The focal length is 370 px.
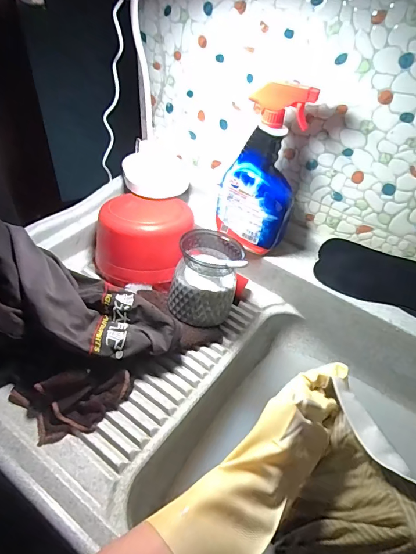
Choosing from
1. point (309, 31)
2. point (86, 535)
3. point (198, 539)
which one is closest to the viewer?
point (198, 539)

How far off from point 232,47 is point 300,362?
53.9 centimetres

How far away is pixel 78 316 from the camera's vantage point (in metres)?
0.493

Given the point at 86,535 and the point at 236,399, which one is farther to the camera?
the point at 236,399

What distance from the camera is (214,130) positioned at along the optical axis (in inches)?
26.47

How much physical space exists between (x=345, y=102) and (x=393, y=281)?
0.286 meters

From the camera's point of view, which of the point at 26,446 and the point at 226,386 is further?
the point at 226,386

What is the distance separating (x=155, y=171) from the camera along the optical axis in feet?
2.394

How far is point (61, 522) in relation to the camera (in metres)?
0.358

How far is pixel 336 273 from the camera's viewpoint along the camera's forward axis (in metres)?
0.627

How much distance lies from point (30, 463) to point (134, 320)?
21.3 centimetres

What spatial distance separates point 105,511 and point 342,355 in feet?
1.479

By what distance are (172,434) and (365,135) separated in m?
0.488

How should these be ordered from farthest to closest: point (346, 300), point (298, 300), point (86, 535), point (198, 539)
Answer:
point (298, 300) → point (346, 300) → point (86, 535) → point (198, 539)

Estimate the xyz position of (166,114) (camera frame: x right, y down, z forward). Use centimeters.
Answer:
(-7.9, -31.0, 70.8)

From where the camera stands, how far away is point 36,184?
1.310 m

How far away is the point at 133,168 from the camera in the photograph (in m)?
0.716

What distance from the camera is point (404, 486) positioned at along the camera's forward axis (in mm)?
364

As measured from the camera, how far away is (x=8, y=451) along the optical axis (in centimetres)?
40.2

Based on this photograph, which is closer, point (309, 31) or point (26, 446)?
point (26, 446)

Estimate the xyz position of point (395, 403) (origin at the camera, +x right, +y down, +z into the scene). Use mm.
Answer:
(323, 219, 642)

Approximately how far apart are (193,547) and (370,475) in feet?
0.704

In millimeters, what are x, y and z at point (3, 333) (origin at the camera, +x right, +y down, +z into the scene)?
(-250, 69, 454)
